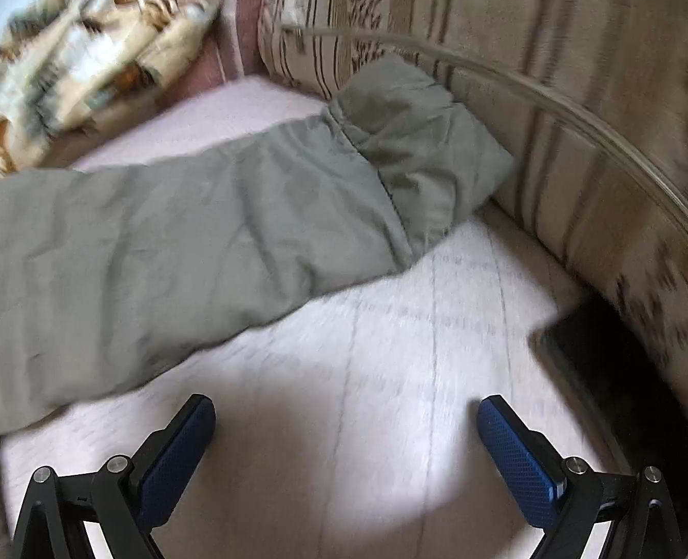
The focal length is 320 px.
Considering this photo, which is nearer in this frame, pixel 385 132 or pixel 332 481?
pixel 332 481

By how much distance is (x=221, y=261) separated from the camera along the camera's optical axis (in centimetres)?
13.4

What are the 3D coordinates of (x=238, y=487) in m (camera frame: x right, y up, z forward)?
(-0.039, -0.075, 0.092)

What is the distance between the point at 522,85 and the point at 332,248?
12.0cm

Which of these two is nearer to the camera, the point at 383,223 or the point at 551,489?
the point at 551,489

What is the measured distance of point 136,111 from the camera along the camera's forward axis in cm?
30.5

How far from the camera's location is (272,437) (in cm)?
10.5

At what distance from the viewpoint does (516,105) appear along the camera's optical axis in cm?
11.7

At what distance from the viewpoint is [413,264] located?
15.0 cm

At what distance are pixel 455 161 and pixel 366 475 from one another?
13.4cm

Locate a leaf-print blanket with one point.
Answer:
[70,54]

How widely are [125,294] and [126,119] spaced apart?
34.2 cm

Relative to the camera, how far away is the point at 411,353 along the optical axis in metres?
0.124

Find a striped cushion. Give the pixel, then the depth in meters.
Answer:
(583, 131), 0.092 meters

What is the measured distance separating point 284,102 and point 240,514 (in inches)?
13.95

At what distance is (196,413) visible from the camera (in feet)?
0.297

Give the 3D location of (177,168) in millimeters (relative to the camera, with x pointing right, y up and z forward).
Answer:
(-109, 76, 179)

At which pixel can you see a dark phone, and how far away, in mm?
(604,372), 98 mm

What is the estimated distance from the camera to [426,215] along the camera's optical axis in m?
0.136

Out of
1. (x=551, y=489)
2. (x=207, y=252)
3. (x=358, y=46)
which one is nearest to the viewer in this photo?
(x=551, y=489)
